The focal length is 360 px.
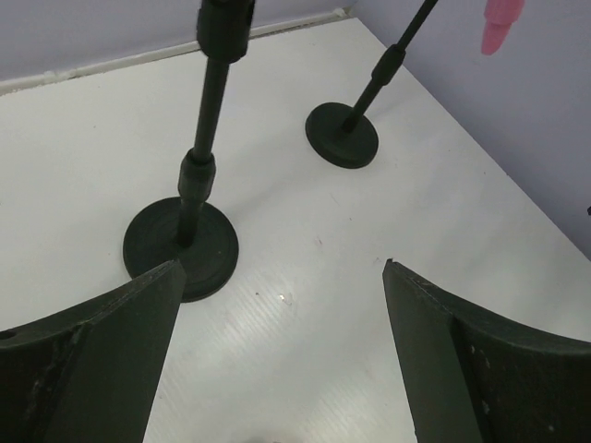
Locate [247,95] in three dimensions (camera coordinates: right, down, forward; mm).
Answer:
(-68, -179, 494)

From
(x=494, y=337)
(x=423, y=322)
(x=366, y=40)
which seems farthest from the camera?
(x=366, y=40)

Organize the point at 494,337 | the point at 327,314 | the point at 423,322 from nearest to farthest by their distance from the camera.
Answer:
the point at 494,337, the point at 423,322, the point at 327,314

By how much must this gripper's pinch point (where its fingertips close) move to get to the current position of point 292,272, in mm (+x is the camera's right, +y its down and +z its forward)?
(0, 32, 244)

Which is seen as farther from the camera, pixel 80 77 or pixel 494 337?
pixel 80 77

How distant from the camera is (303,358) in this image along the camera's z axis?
35.5 centimetres

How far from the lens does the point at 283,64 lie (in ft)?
1.806

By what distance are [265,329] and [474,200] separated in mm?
389

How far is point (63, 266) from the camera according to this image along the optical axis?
0.319 metres

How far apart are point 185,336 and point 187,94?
0.301 m

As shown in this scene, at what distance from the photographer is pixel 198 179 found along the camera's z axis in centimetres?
24.6

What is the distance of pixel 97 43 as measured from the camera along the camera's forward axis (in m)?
0.427

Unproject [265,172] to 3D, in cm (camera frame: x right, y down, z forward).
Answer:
(-4.0, -6.6, 44.3)

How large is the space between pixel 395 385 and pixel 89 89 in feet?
1.552

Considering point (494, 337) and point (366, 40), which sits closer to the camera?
point (494, 337)

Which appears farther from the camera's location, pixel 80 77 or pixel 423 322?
pixel 80 77

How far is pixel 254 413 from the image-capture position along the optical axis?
1.042 feet

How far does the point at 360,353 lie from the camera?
378 millimetres

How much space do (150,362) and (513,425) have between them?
104 millimetres

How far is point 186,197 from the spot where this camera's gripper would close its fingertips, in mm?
143

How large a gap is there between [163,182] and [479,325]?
368 mm

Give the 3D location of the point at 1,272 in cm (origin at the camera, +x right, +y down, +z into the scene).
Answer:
(-25.0, 3.9, 30.1)

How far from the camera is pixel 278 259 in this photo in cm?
39.5

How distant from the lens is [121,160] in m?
0.386

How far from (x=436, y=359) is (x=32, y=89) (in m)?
0.474

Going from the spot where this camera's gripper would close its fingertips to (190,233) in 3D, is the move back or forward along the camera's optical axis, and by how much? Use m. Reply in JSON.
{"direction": "forward", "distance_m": 0.177}

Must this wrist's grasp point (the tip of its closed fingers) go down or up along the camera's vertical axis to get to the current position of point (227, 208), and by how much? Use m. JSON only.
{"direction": "up", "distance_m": 0.039}
